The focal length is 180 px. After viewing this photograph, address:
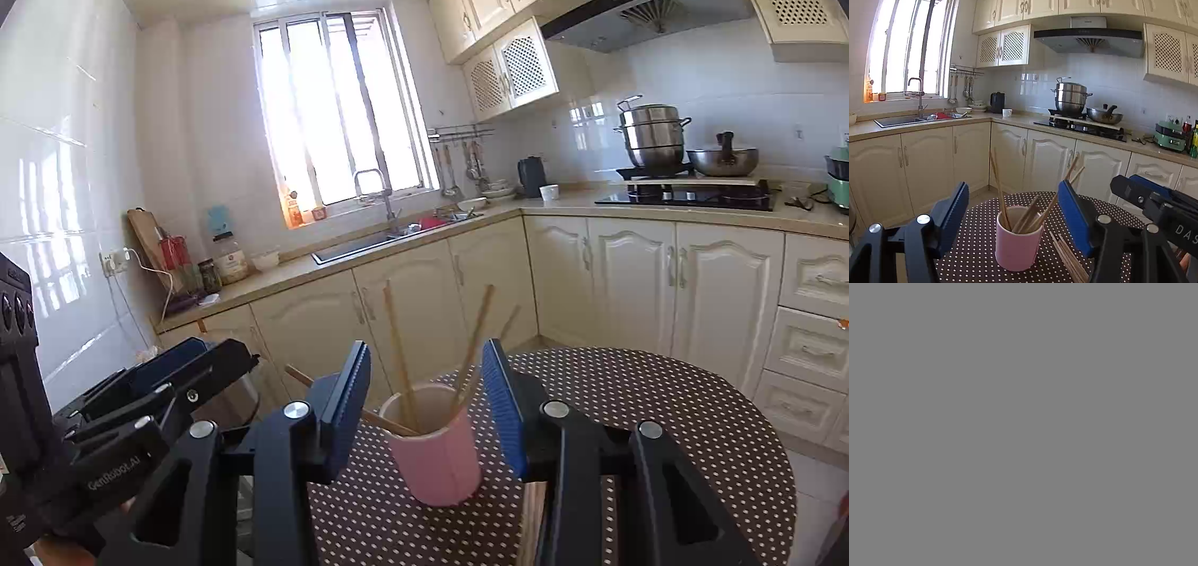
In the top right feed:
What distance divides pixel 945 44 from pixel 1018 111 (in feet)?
3.96

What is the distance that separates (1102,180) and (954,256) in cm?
111.4

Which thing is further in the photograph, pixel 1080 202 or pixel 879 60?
pixel 879 60

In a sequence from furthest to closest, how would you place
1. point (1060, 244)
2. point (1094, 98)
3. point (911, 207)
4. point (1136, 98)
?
point (1094, 98) > point (1136, 98) > point (911, 207) > point (1060, 244)

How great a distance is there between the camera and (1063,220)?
1.439 feet

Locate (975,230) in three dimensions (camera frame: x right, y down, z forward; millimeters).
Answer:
(-111, 211, 368)

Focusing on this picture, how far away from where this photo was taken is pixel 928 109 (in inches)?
63.00

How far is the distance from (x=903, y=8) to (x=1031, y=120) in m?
1.81

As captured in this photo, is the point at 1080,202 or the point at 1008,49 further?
the point at 1008,49

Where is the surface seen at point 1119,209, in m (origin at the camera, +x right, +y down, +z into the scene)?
(0.314, 0.220, 0.484)

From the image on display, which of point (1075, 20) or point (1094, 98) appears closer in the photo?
point (1075, 20)

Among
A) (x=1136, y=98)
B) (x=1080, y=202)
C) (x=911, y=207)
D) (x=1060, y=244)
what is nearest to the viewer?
(x=1080, y=202)

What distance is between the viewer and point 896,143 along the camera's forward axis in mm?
907

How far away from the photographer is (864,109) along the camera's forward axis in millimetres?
1038

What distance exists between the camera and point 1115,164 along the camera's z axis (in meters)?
1.08

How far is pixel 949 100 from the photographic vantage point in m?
1.81

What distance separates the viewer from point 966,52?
6.060 feet

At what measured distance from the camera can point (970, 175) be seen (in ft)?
5.04

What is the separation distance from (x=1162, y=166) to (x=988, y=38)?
7.075ft

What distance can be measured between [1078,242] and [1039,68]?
2.01 metres

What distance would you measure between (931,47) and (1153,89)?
2.33 metres

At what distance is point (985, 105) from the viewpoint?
2.05 metres

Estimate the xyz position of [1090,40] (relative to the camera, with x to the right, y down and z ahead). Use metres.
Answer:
(0.556, -0.817, 1.197)
